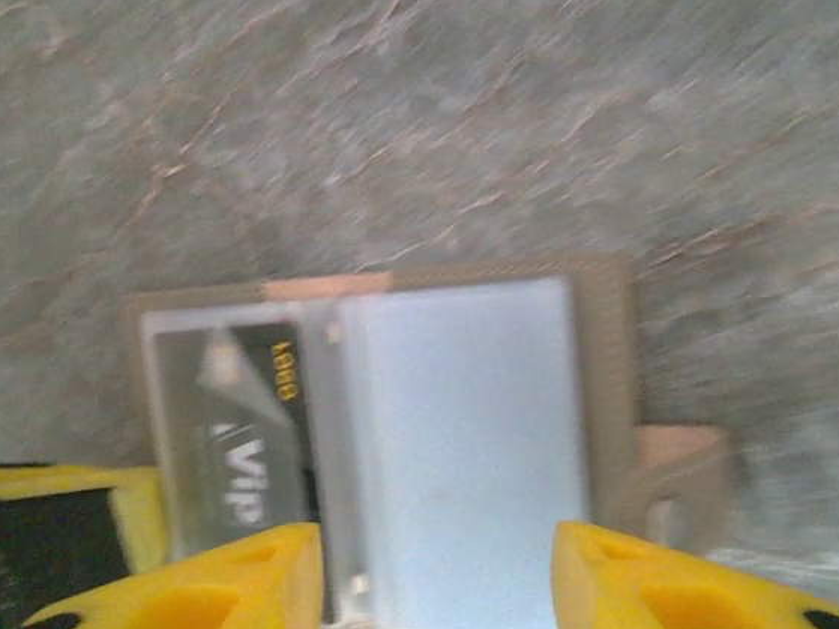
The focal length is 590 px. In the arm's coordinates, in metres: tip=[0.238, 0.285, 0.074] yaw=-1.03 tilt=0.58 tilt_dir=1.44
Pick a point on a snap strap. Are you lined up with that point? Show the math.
Snap strap: at (685, 469)
Spot straight below the gripper: (538, 453)
Error right in the picture ~ 0.032 m
Error up in the picture ~ -0.001 m
Picture right, in the arm's axes = (cos(yaw), sin(yaw)) = (cos(-1.03), sin(-1.03)) = (0.515, -0.857)
Picture up, in the arm's axes = (-sin(yaw), cos(yaw)) = (0.857, 0.515)
Move = error right * picture right + error up * picture up = 0.032 * (0.515, -0.857) + (-0.001) * (0.857, 0.515) = (0.016, -0.028) m
Target = tip + move = (0.238, 0.285) + (0.016, -0.028) = (0.254, 0.257) m
Length of the move = sqrt(0.016**2 + (-0.028)**2) = 0.032 m
Lined up (within 0.02 m)? 0.032 >= 0.02, so no
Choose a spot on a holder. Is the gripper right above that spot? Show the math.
Holder: at (610, 364)
Spot straight below the gripper: (538, 453)
Error right in the picture ~ 0.014 m
Error up in the picture ~ 0.022 m
Picture right, in the arm's axes = (cos(yaw), sin(yaw)) = (cos(-1.03), sin(-1.03)) = (0.515, -0.857)
Picture up, in the arm's axes = (-sin(yaw), cos(yaw)) = (0.857, 0.515)
Move = error right * picture right + error up * picture up = 0.014 * (0.515, -0.857) + 0.022 * (0.857, 0.515) = (0.026, -0.001) m
Target = tip + move = (0.238, 0.285) + (0.026, -0.001) = (0.264, 0.284) m
Length of the move = sqrt(0.026**2 + (-0.001)**2) = 0.026 m
Lined up (within 0.02 m)? 0.026 >= 0.02, so no
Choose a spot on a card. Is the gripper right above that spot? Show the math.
Card: at (242, 439)
Spot straight below the gripper: (538, 453)
Error right in the picture ~ -0.088 m
Error up in the picture ~ -0.007 m (measured in the arm's xy plane; from this camera angle, the point appears above the landing spot)
Picture right, in the arm's axes = (cos(yaw), sin(yaw)) = (cos(-1.03), sin(-1.03)) = (0.515, -0.857)
Picture up, in the arm's axes = (-sin(yaw), cos(yaw)) = (0.857, 0.515)
Move = error right * picture right + error up * picture up = -0.088 * (0.515, -0.857) + (-0.007) * (0.857, 0.515) = (-0.051, 0.072) m
Target = tip + move = (0.238, 0.285) + (-0.051, 0.072) = (0.187, 0.357) m
Length of the move = sqrt((-0.051)**2 + 0.072**2) = 0.088 m
Lined up (within 0.02 m)? 0.088 >= 0.02, so no
